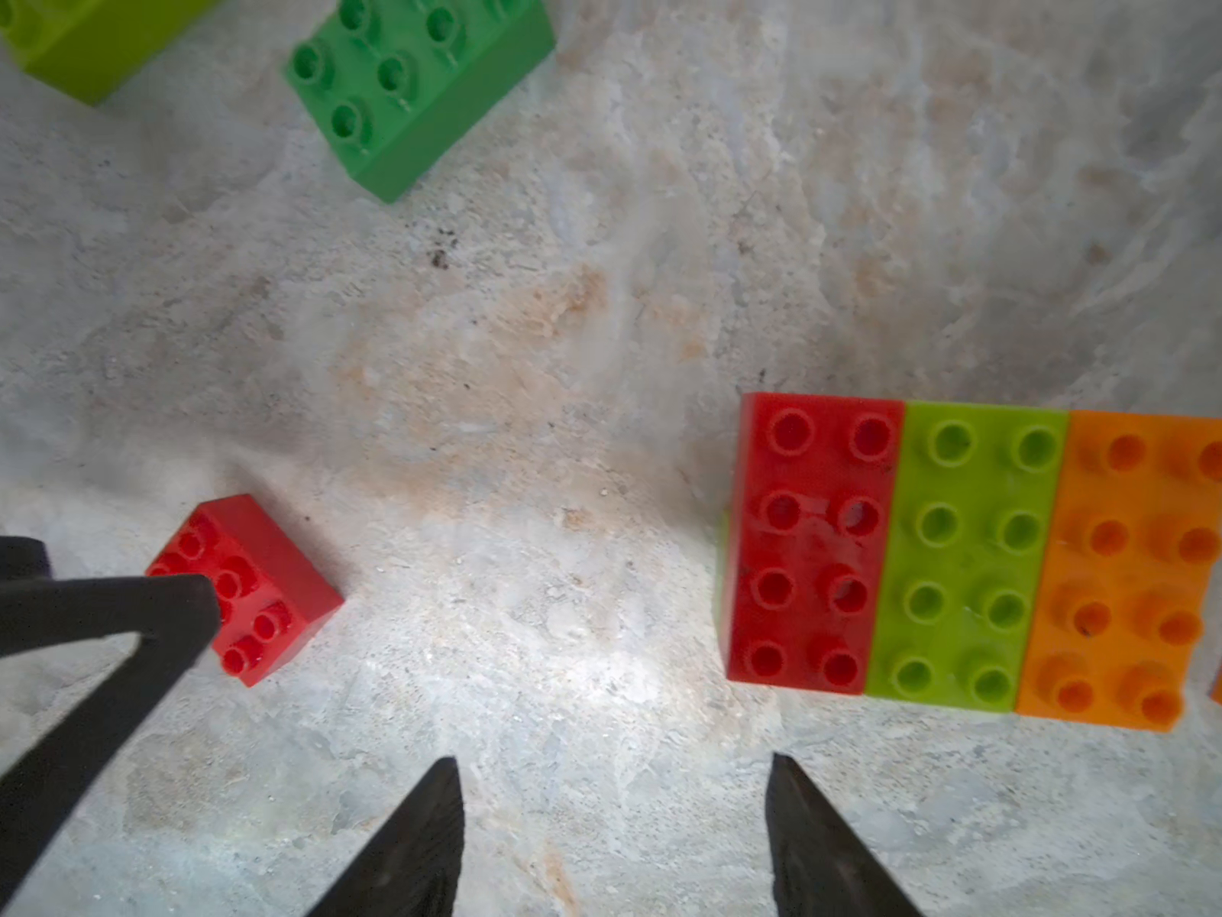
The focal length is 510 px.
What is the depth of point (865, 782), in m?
0.163
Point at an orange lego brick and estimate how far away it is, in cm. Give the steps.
Pixel: (1136, 545)
Edge pixels: (1104, 723), (1161, 416)
Size in pixels = sqrt((1161 - 1104)^2 + (723 - 416)^2) = 312 px
True size: about 6.2 cm
Distance from the camera = focal length * true size / size in pixels = 510 * 6.2 / 312 = 10.1 cm
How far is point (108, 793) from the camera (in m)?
0.202
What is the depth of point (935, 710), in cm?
15.7
